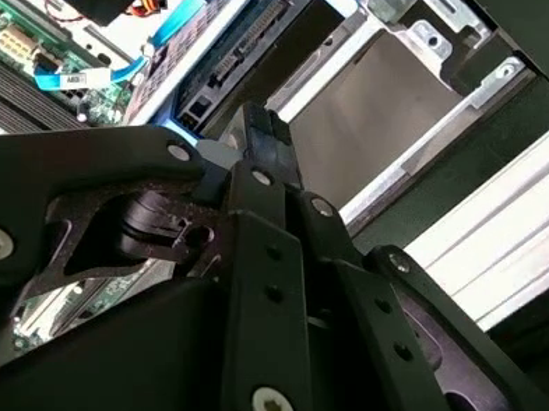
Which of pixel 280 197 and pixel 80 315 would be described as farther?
pixel 80 315

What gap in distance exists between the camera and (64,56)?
315 mm

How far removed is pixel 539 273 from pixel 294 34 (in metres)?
0.364

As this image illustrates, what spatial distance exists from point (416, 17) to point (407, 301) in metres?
0.106

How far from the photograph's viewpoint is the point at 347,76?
13.14 inches

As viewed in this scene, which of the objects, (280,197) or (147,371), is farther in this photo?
(280,197)

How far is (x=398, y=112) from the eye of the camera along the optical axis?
0.842 feet

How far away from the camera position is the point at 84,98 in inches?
12.94

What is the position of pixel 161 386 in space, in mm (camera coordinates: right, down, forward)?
(-14, 23, 70)

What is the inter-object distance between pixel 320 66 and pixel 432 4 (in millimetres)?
41

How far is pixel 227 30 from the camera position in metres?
0.189

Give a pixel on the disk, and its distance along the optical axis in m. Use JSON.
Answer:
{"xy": [236, 42], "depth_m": 0.188}

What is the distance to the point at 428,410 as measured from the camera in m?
0.080

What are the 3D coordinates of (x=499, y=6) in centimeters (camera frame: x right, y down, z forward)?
(6.7, -5.9, 16.8)

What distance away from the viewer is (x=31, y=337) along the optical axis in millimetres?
423

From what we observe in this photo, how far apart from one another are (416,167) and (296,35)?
0.206 ft

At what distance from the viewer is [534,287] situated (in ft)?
1.532

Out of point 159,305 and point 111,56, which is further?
point 111,56
